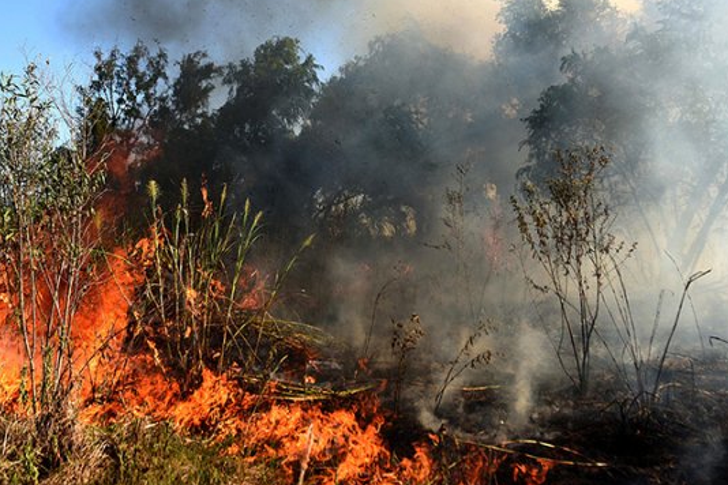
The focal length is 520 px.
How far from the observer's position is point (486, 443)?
4820 mm

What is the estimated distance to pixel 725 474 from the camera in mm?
4015

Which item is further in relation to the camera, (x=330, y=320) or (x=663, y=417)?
(x=330, y=320)

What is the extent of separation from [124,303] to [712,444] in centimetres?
624

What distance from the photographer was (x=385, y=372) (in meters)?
6.99

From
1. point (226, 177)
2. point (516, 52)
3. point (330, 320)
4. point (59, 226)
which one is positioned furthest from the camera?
point (516, 52)

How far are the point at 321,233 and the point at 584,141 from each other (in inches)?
277

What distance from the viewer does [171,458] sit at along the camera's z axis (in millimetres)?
3979

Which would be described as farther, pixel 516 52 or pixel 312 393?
pixel 516 52

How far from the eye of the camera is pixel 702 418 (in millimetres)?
4977

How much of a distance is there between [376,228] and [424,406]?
994 cm

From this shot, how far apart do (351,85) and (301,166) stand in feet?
12.1

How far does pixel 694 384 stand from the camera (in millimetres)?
5714

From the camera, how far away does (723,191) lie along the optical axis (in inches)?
467

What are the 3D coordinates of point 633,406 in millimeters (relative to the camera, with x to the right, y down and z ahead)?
(2686, 1641, 5263)

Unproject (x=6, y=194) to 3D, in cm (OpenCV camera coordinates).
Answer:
(-286, -39, 405)

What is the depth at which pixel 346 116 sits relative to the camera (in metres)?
16.5

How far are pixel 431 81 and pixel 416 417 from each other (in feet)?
49.6

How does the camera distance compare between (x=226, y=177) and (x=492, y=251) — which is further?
(x=226, y=177)

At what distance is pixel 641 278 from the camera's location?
13.2 m

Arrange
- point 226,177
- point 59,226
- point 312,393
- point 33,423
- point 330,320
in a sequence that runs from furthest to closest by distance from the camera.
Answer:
point 226,177 > point 330,320 > point 312,393 > point 59,226 > point 33,423

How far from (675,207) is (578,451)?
1024 cm

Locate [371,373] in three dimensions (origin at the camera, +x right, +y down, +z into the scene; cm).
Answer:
(10, 175, 692)
